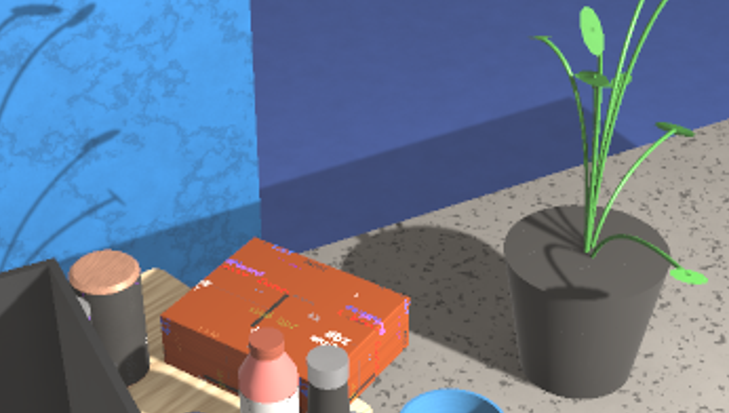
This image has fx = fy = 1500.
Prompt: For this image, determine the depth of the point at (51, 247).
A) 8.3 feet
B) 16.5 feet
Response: A

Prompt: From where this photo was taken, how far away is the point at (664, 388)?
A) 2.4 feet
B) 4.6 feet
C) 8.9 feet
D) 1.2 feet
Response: B

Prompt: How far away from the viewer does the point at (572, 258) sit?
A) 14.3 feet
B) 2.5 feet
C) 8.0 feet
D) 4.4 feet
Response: D

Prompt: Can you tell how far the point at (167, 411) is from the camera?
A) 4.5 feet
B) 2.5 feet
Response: A

